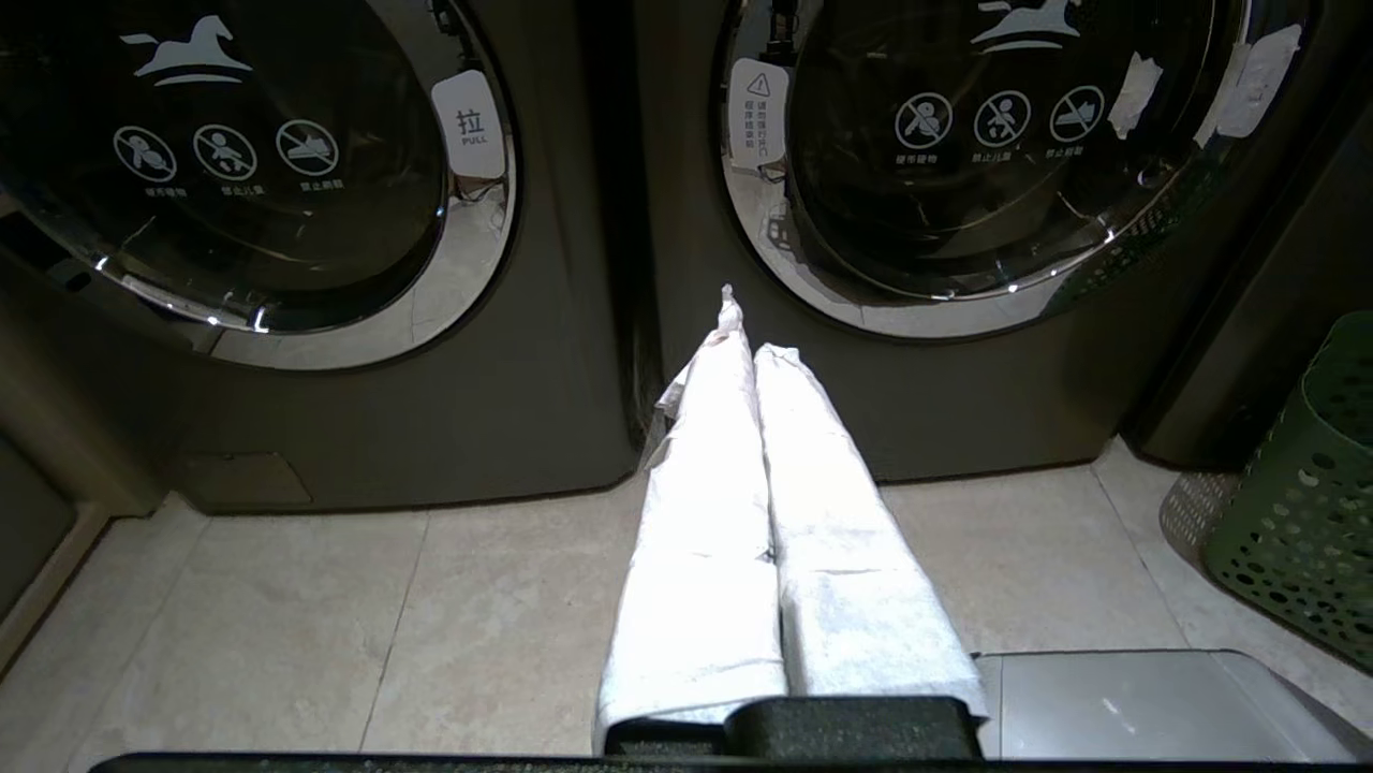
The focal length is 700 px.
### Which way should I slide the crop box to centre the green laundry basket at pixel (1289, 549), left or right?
right

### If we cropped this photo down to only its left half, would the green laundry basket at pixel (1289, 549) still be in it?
no

